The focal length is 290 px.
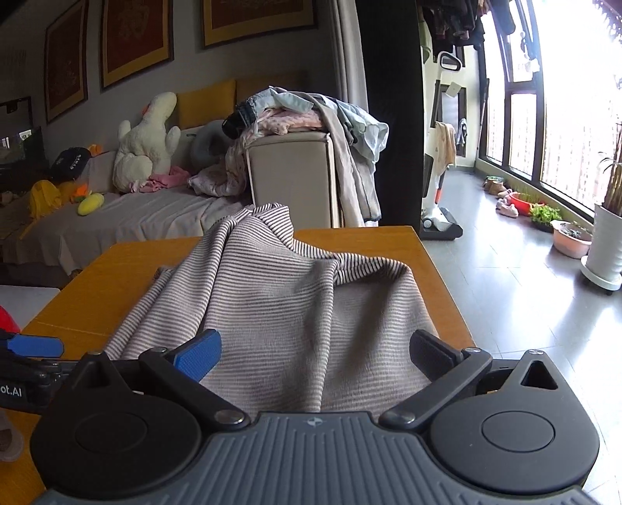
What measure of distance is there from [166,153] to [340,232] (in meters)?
1.277

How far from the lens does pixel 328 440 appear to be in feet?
0.160

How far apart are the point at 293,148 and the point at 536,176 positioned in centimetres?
267.2

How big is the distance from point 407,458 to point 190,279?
10.39 inches

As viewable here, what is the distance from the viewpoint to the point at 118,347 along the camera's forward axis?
8.46 inches

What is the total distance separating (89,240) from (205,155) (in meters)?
0.695

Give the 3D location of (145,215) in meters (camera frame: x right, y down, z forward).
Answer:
(-0.645, -0.180, 0.964)

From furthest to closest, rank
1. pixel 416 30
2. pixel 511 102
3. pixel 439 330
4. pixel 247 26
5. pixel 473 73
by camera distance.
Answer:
pixel 473 73, pixel 511 102, pixel 247 26, pixel 416 30, pixel 439 330

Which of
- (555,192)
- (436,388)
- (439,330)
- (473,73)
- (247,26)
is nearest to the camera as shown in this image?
(436,388)

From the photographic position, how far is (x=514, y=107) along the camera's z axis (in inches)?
90.50

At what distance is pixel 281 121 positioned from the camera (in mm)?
781

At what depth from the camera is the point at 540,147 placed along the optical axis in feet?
6.433

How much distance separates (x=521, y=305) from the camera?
3.418ft

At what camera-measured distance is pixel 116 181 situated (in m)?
1.388

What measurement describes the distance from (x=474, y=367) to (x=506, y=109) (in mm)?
3694

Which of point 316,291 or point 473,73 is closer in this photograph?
point 316,291

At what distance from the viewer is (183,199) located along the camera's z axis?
1014mm

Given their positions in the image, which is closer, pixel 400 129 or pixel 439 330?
pixel 439 330

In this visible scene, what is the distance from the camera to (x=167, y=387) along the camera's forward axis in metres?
0.066

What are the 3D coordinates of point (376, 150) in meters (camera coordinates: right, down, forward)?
(0.234, -0.421, 1.014)

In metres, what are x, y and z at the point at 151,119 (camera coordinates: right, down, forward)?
(-0.905, -0.795, 1.282)

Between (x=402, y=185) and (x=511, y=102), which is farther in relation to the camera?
(x=511, y=102)

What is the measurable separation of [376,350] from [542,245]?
1970 millimetres
